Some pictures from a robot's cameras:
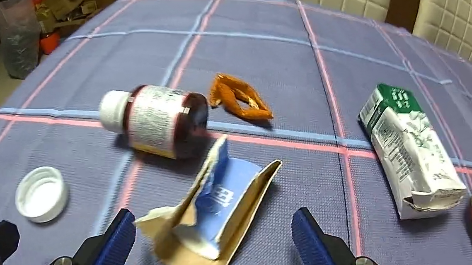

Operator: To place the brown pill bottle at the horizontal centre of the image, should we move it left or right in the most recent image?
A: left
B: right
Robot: B: right
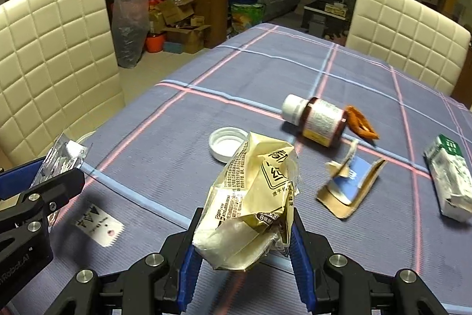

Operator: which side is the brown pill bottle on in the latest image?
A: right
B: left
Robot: A: right
